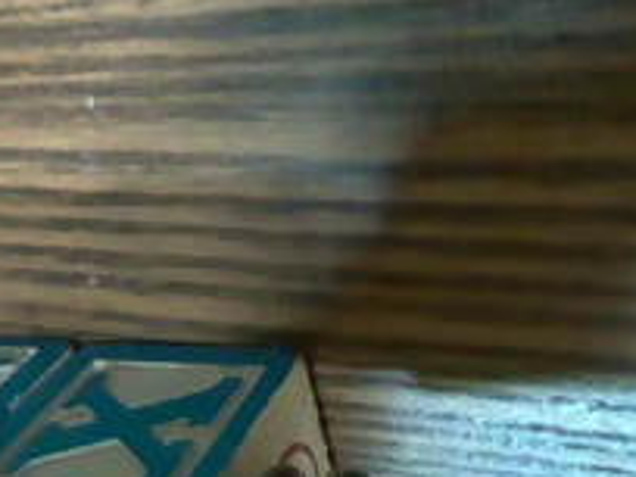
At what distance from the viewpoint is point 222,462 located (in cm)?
9.6

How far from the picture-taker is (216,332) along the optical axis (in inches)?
4.56

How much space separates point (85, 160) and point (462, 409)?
1.93 inches

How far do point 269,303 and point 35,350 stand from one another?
1.26 inches

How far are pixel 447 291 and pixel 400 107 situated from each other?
0.020m

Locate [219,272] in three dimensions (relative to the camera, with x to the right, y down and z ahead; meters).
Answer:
(-0.011, 0.004, 0.112)

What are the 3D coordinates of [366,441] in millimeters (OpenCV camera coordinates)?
(5, 22, 115)

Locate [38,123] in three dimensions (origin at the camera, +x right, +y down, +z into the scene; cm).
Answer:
(-3.1, -1.3, 11.2)

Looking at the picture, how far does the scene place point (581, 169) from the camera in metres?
0.092

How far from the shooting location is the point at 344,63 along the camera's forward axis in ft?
0.315

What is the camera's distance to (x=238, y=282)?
112 mm

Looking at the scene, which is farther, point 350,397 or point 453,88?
point 350,397

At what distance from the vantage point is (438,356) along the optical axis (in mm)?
107

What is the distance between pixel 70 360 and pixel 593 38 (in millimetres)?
70

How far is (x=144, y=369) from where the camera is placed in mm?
115

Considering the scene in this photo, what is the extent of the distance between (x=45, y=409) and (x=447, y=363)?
1.71 inches

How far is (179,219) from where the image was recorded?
11.1 cm

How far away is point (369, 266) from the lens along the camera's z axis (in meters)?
0.105
